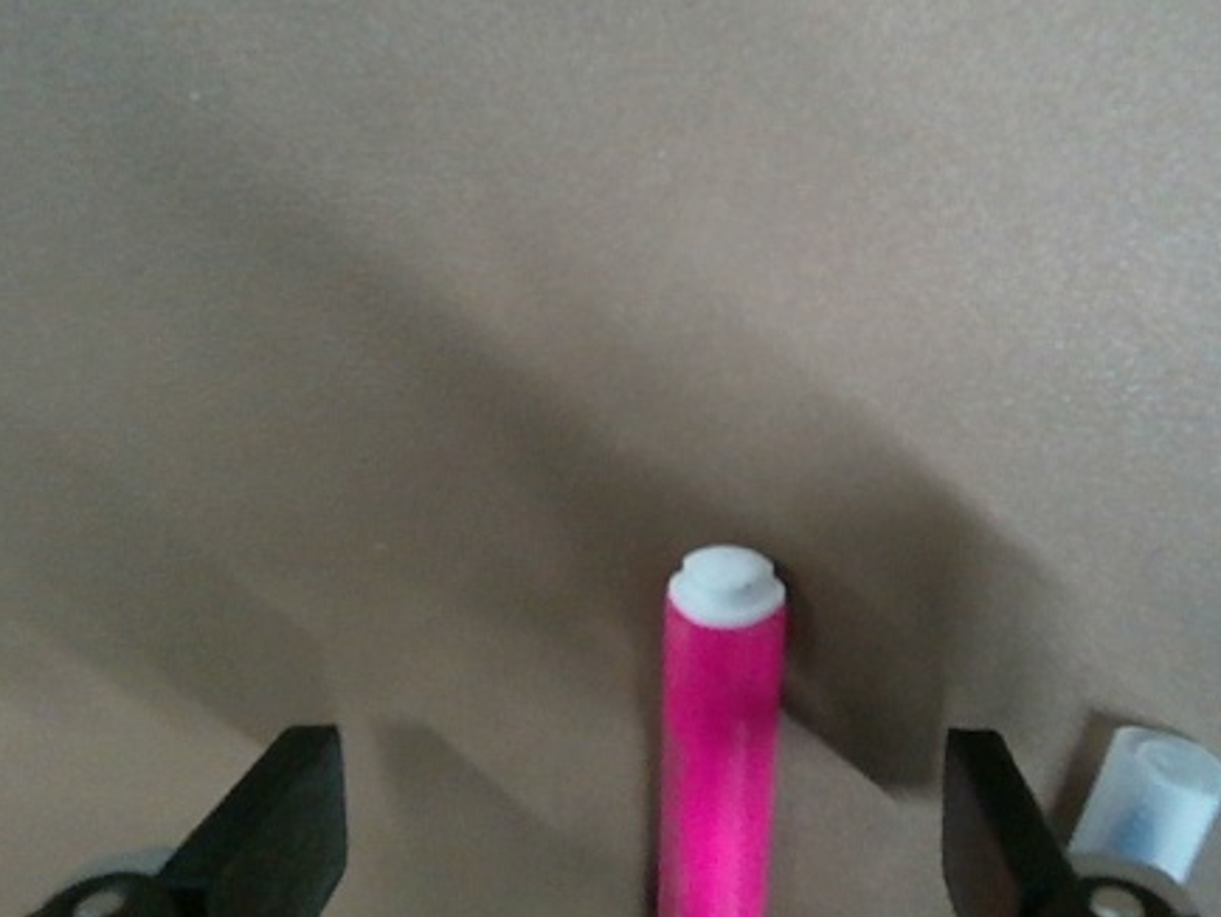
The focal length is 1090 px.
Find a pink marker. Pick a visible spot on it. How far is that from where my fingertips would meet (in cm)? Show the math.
Where the fingertips would meet: at (645, 803), depth ~ 16.4 cm
Pink marker: at (721, 834), depth ~ 14.8 cm
Ahead = object depth - fingertip depth = 14.8 - 16.4 = -1.6 cm
Right of the fingertips ~ 1.1 cm
Down from the fingertips ~ -0.2 cm
Straight-line distance = sqrt(ahead**2 + right**2 + down**2) = sqrt((-1.6)**2 + 1.1**2 + (-0.2)**2) = 2.0 cm
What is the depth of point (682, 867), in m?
0.151
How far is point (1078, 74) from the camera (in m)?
0.126
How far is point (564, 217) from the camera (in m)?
0.136
